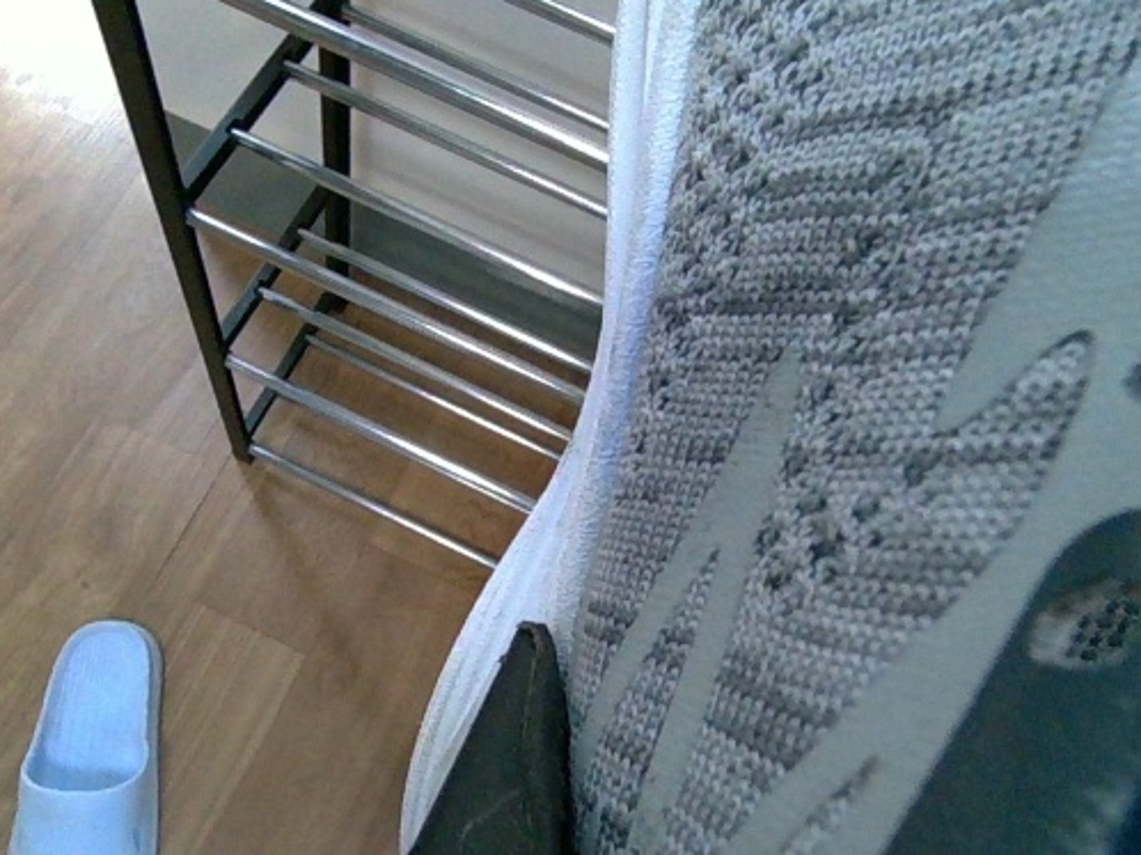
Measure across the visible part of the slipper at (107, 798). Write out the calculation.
Physical span ≈ 8.7 cm
Edges: (18, 790), (158, 803)
Span in pixels = √((158 − 18)² + (803 − 790)²) = 141 px
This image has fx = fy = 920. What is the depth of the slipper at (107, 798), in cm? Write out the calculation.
Depth = focal length × physical span ÷ span in pixels = 920 × 8.7 ÷ 141 = 56.8 cm
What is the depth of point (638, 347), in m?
0.092
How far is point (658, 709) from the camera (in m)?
0.072
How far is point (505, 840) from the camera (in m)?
0.066
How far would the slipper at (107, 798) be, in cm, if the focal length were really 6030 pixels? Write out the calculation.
Depth = focal length × physical span ÷ span in pixels = 6030 × 8.7 ÷ 141 = 372.1 cm
